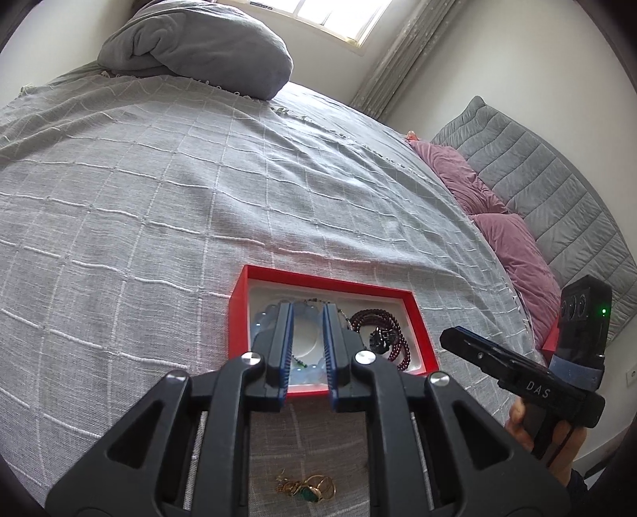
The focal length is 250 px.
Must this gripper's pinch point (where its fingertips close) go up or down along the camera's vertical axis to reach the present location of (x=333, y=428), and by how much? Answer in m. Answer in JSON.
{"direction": "down", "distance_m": 0.114}

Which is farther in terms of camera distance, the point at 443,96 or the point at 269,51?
the point at 443,96

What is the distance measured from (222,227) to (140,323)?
13.5cm

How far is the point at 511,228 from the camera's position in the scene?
0.80 meters

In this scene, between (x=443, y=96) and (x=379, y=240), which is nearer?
(x=379, y=240)

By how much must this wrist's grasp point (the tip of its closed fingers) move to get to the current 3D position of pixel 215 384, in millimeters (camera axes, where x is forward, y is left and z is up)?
(-63, 30, -9)

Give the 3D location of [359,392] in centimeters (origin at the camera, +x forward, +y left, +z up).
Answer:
(6.6, -1.6, -4.4)

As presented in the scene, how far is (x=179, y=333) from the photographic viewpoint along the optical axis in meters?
0.17

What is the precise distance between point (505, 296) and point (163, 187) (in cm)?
81.0

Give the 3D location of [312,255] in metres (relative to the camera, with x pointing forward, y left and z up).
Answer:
(0.286, -0.005, -0.006)

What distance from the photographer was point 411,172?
0.84m

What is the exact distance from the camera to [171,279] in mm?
191

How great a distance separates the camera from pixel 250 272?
0.17 metres

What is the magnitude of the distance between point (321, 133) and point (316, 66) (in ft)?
5.97

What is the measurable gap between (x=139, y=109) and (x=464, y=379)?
71.9 centimetres

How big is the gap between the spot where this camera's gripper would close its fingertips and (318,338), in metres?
0.06

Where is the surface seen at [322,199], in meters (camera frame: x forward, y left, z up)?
(0.387, -0.023, 0.082)

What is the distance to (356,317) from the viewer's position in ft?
0.68

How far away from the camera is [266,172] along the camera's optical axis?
36.2 cm

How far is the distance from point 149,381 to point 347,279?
0.770 ft

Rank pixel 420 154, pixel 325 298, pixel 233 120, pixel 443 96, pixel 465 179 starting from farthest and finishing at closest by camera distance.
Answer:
pixel 443 96
pixel 420 154
pixel 465 179
pixel 233 120
pixel 325 298

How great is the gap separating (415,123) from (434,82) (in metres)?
0.51

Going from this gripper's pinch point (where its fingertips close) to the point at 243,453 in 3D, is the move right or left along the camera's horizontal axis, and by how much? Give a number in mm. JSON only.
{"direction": "left", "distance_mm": 16}

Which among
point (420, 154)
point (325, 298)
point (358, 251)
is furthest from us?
point (420, 154)

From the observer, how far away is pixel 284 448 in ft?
0.46

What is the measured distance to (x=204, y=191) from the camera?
0.888 feet

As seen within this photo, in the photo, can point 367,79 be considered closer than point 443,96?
No
